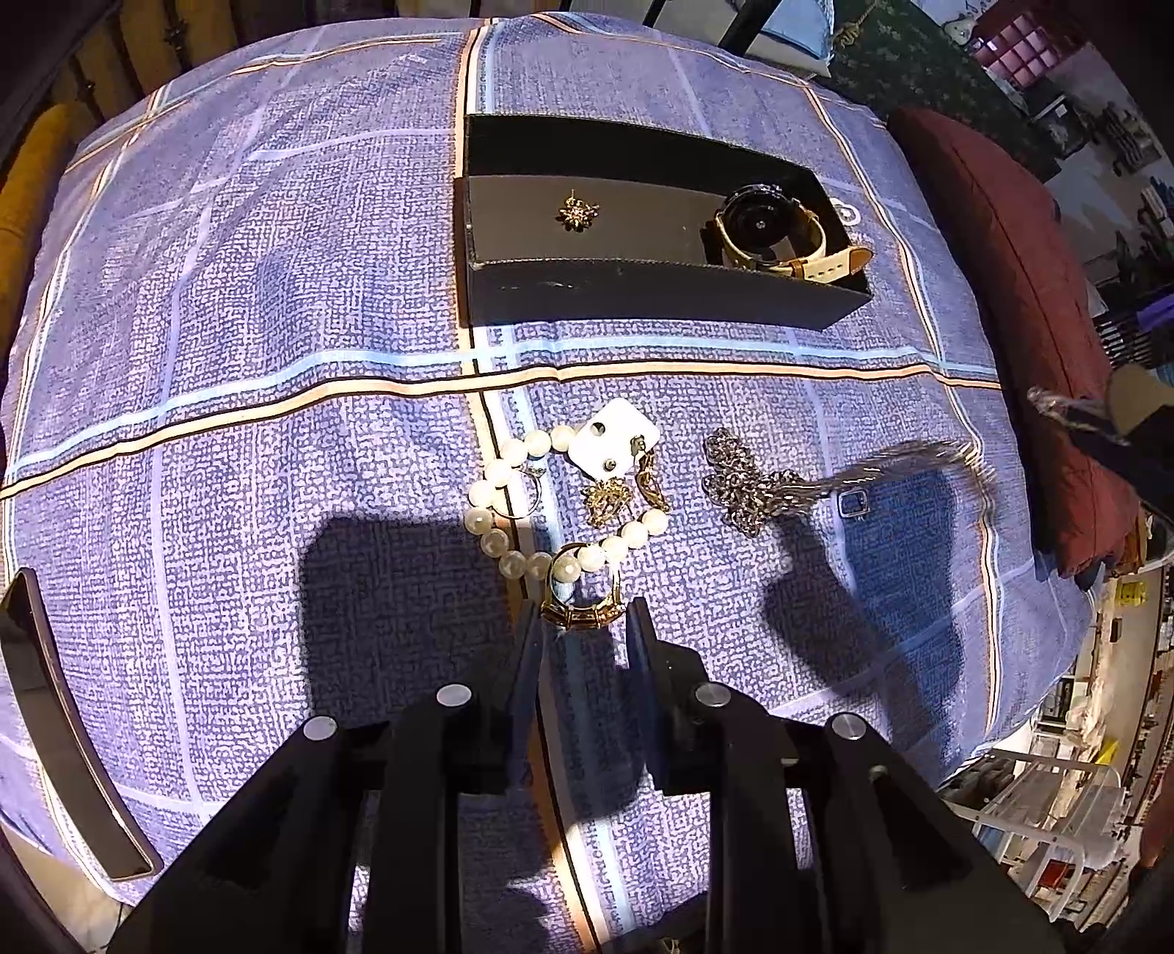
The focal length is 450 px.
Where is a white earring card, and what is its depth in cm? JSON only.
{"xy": [613, 441], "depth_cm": 17.3}
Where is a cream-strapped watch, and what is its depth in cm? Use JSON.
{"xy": [771, 221], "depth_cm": 20.0}
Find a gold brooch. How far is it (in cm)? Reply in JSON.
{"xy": [578, 213], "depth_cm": 19.5}
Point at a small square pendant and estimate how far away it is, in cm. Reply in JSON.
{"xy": [852, 503], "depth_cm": 20.6}
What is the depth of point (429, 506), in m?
0.160
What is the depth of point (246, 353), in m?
0.149
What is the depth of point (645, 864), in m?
0.138
